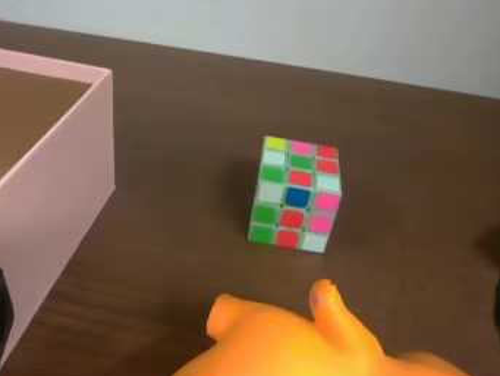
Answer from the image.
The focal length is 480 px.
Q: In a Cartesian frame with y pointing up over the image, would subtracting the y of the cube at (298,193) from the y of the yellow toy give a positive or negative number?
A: Negative
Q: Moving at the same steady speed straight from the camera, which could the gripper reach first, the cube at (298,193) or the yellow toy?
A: The yellow toy
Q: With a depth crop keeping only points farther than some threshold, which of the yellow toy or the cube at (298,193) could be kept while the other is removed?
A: The cube
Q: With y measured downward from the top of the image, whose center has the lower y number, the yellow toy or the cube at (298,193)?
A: The cube
